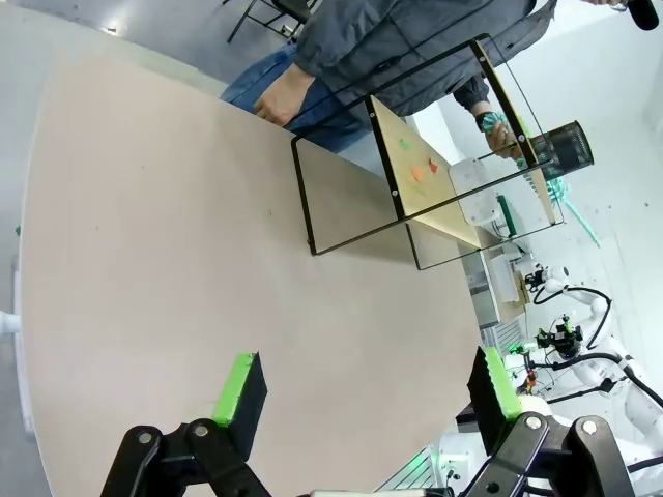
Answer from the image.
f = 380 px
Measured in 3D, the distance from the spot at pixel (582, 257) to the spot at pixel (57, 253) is 366.9cm.
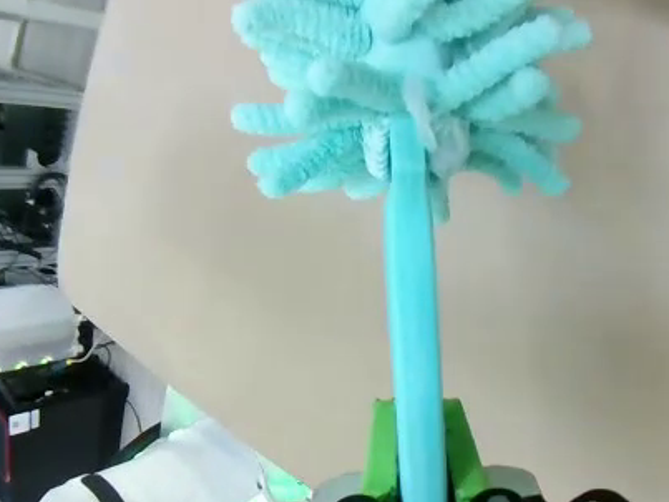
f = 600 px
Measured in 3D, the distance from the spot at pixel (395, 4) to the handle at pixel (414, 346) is 7.8cm.
